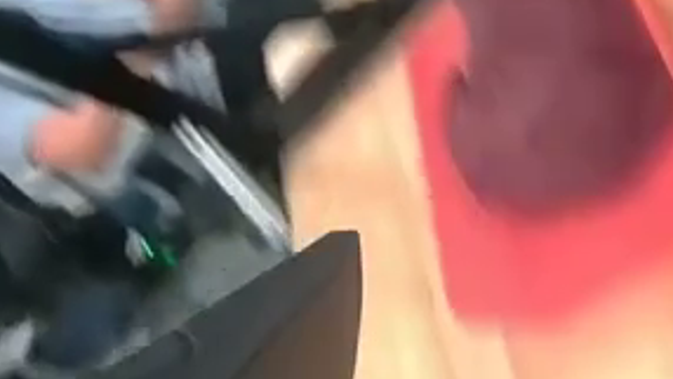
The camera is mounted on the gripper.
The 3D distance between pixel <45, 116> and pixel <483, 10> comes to 114.2 centimetres.
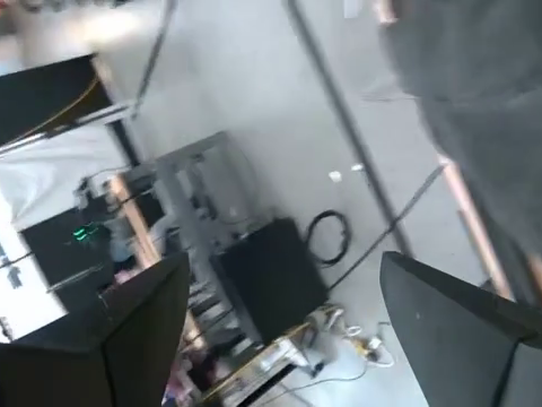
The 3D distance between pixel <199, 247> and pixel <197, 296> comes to 36.2 centimetres.
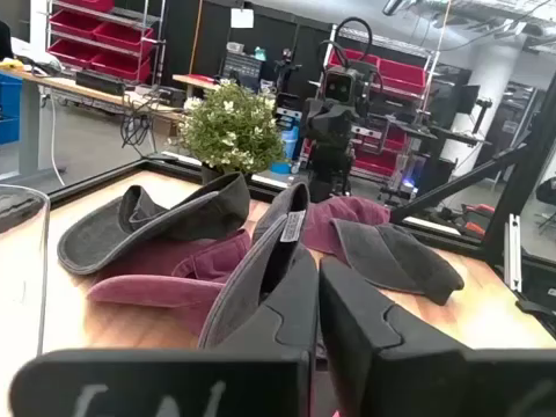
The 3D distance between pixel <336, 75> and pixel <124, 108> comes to 179.3 centimetres.
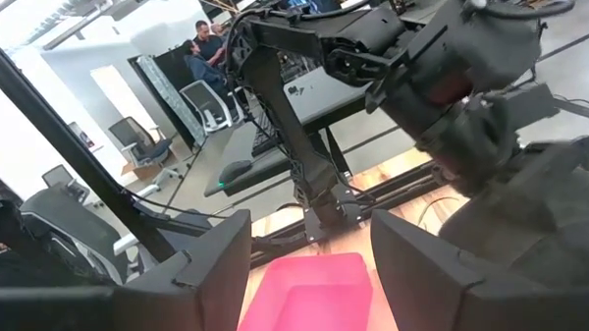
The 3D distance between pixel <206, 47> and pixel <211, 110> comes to 116.2 centimetres.
